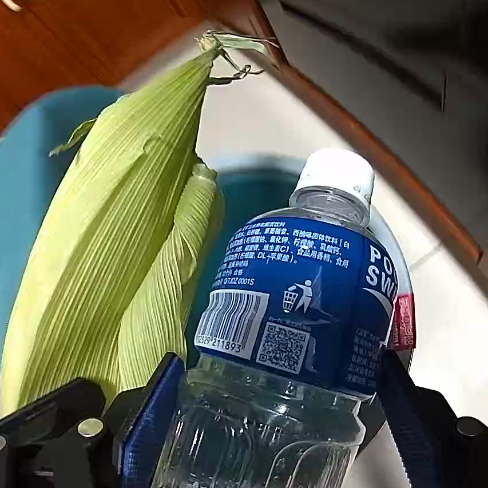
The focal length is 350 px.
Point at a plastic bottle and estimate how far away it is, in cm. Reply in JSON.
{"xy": [266, 431], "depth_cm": 8.5}
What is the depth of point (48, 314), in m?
0.095
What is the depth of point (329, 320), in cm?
9.0
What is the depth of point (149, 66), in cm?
99.8
